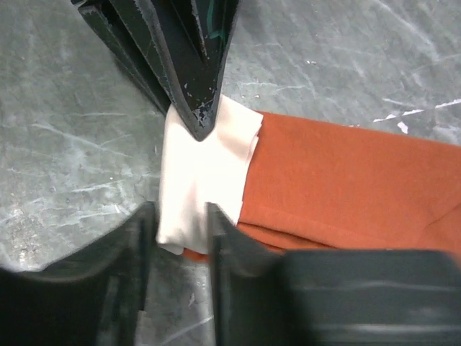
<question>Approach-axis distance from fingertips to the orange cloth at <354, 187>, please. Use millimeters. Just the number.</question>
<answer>24</answer>
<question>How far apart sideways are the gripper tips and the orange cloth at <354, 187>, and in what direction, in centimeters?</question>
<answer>right by 9.6</answer>
